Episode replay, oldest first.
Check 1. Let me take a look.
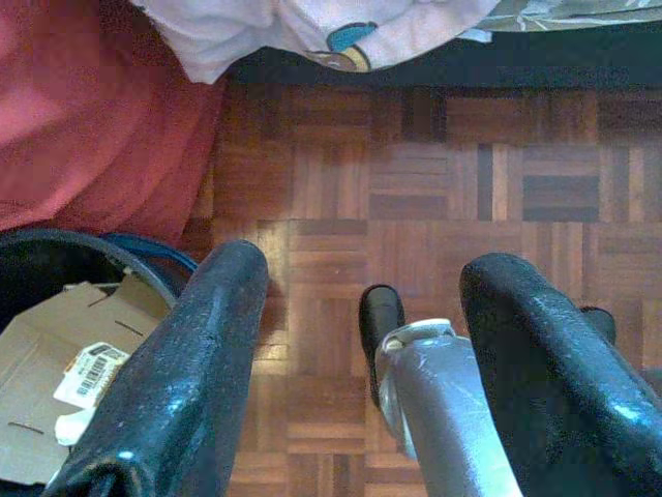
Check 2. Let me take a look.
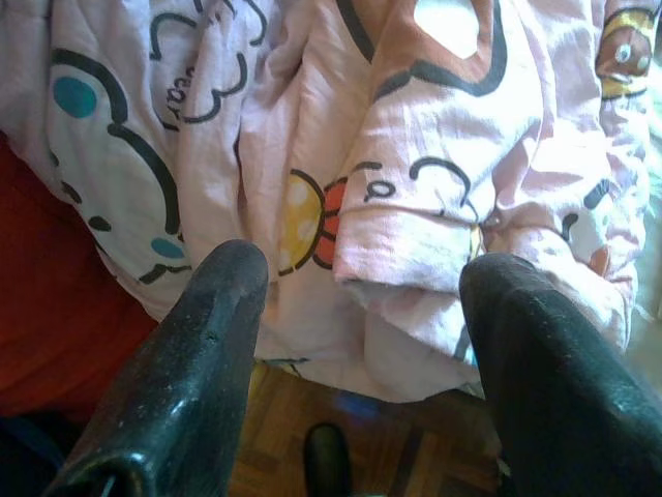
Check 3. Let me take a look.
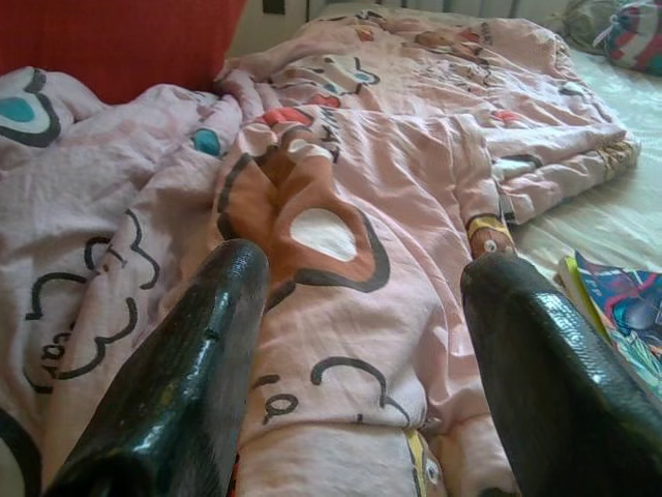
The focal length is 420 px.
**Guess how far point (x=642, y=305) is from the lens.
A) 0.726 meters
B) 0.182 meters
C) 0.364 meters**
C

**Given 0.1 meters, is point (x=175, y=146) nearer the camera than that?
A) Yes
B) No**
B

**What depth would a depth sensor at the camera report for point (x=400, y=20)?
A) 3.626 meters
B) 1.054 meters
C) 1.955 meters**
B

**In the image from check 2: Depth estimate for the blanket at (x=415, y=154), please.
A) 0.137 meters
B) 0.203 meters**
B

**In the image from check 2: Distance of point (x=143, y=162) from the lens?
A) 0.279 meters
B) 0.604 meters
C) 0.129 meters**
A

